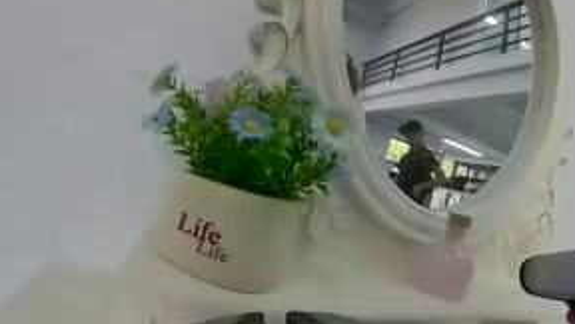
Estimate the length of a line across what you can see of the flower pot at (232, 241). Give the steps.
Physical span ≈ 7.3 cm
Edges: (212, 282), (237, 189)
Apparent span = √((237 − 212)² + (282 − 189)²) = 96 px
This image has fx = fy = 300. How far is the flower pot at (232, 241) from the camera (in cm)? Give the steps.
Depth = focal length × physical span ÷ apparent span = 300 × 7.3 ÷ 96 = 22.8 cm
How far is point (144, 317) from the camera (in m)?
0.217
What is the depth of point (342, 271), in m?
0.345
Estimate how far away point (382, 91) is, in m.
0.383
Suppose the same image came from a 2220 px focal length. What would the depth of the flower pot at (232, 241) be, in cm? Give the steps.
Depth = focal length × physical span ÷ apparent span = 2220 × 7.3 ÷ 96 = 168.8 cm
